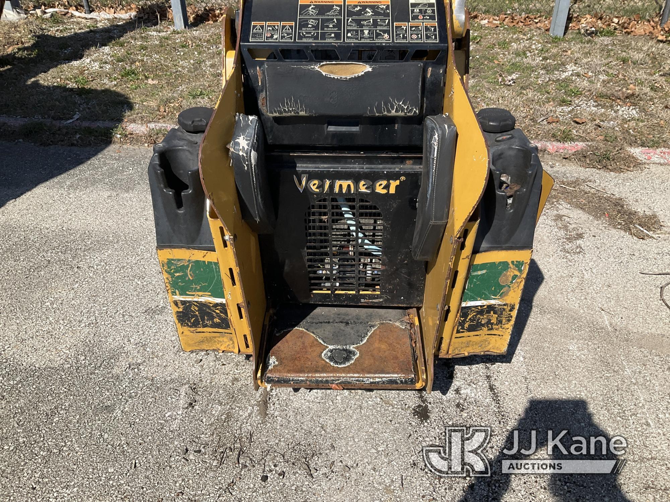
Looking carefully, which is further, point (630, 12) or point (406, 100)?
point (630, 12)

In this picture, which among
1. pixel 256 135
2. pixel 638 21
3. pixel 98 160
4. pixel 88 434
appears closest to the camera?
pixel 256 135

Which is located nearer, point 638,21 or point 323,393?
point 323,393

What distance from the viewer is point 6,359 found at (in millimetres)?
3207

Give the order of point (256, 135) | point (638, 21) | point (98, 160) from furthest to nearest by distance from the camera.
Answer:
point (638, 21), point (98, 160), point (256, 135)

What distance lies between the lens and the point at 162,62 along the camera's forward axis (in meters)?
7.77

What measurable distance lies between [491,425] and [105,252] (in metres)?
3.40

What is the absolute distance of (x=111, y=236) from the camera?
14.4ft

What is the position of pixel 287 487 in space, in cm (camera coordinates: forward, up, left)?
(248, -123, 25)

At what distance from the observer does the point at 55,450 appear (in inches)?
104

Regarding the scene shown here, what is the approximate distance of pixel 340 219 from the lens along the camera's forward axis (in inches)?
106

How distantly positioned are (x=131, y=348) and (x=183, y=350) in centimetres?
41

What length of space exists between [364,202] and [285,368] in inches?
42.3

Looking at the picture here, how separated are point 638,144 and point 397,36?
454 cm

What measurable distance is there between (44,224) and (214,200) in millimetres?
3298

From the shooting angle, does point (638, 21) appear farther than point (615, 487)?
Yes

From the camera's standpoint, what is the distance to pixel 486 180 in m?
1.99

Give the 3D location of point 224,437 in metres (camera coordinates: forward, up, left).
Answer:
(2.70, -1.05, 0.63)

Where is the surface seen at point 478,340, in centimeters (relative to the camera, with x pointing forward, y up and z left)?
(278, -52, -84)

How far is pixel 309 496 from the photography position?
8.01ft

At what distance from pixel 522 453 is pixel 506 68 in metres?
6.32

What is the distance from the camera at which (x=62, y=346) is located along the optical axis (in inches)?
130

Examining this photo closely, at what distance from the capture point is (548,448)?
265 centimetres
